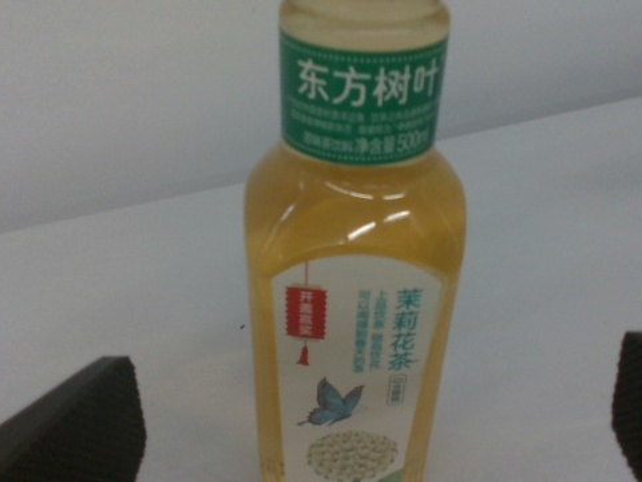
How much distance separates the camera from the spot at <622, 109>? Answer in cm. Looks like 53.5 cm.
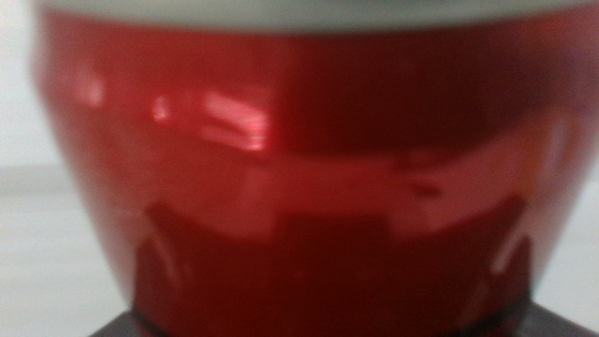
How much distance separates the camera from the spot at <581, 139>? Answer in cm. Looks like 28.8 cm.
